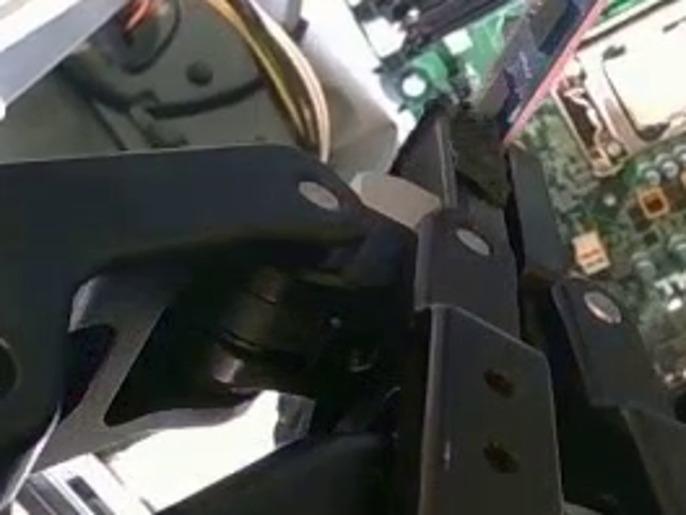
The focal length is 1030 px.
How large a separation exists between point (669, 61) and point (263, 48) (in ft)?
0.481

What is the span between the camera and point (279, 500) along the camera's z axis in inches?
3.09

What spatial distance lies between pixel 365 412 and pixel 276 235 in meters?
0.020

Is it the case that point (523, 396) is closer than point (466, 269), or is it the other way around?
point (523, 396)

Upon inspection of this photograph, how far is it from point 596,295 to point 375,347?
0.031m

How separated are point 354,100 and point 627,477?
31.0 cm

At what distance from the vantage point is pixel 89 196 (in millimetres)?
93

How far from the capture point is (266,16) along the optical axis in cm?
37.5

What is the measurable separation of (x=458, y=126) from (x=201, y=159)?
0.194 ft

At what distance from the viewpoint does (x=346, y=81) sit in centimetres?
38.7

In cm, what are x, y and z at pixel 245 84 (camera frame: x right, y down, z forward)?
(-3.6, -6.5, 39.2)

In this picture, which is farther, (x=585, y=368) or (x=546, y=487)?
(x=585, y=368)

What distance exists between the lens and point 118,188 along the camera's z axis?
9.7 cm

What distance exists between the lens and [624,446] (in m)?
0.093

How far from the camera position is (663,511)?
8.4 centimetres

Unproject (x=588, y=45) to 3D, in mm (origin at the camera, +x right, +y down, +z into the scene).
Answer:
(87, -75, 356)

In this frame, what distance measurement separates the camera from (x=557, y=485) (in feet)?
0.271

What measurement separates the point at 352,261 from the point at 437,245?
1.1 centimetres

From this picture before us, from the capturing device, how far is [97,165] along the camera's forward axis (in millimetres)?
98

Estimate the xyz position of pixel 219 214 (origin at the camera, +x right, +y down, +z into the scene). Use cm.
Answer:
(-1.2, -0.4, 10.0)
